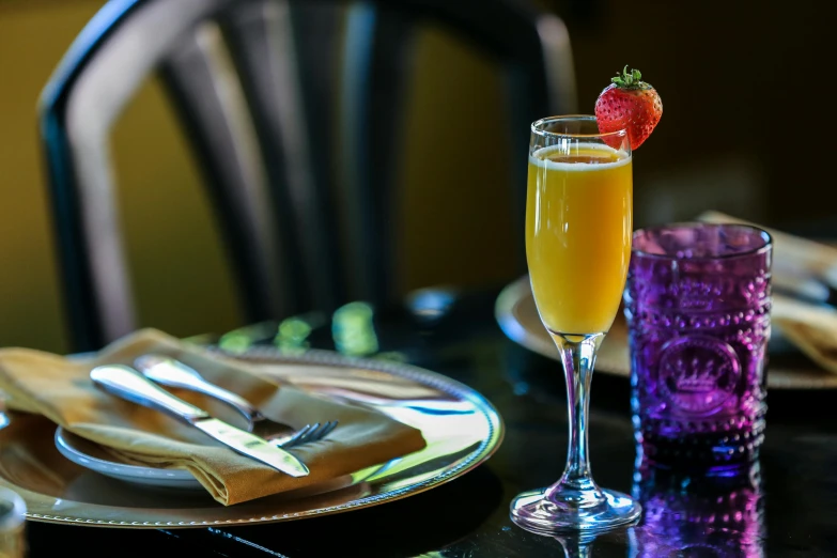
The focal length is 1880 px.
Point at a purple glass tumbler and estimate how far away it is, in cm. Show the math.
Location: (699, 343)
Endpoints: (699, 223), (699, 467)
Apparent size = 467 - 223 = 244 px
True size: about 13.7 cm
Depth = focal length * true size / apparent size = 1880 * 13.7 / 244 = 105.6 cm
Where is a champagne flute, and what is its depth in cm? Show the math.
Location: (578, 295)
Endpoints: (575, 529), (578, 115)
Apparent size = sqrt((578 - 575)^2 + (529 - 115)^2) = 414 px
True size: about 21.7 cm
Depth = focal length * true size / apparent size = 1880 * 21.7 / 414 = 98.5 cm
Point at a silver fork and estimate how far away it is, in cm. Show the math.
Location: (238, 403)
Endpoints: (138, 358), (318, 439)
Apparent size = sqrt((318 - 138)^2 + (439 - 358)^2) = 197 px
True size: about 11.5 cm
Depth = focal length * true size / apparent size = 1880 * 11.5 / 197 = 109.7 cm
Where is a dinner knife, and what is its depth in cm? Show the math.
Location: (192, 416)
Endpoints: (94, 369), (308, 471)
Apparent size = sqrt((308 - 94)^2 + (471 - 369)^2) = 237 px
True size: about 13.3 cm
Depth = focal length * true size / apparent size = 1880 * 13.3 / 237 = 105.5 cm
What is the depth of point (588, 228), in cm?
98.1
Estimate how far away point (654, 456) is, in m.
1.061
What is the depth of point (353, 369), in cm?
119.0
